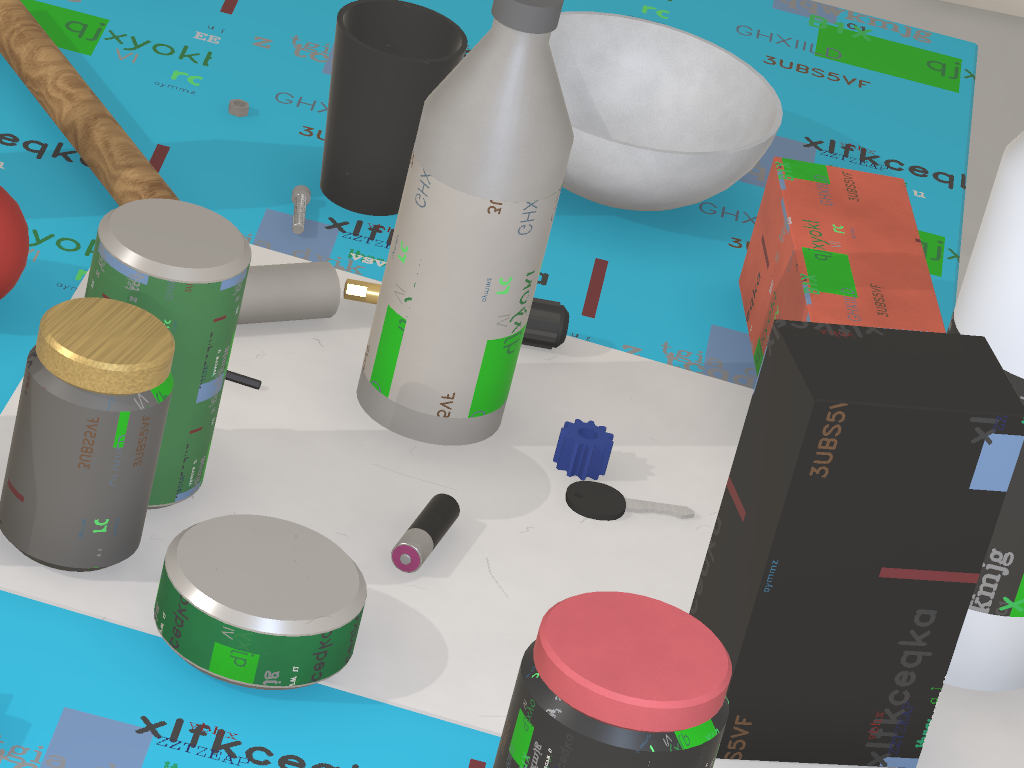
In this image, the depth of the jar at 617,688 is roughly 1.64 m.
Taking depth into account, point 143,181 and the bolt at 300,204 are 0.09 m apart.
In this image, the depth of the battery at 425,533 is roughly 1.87 m.
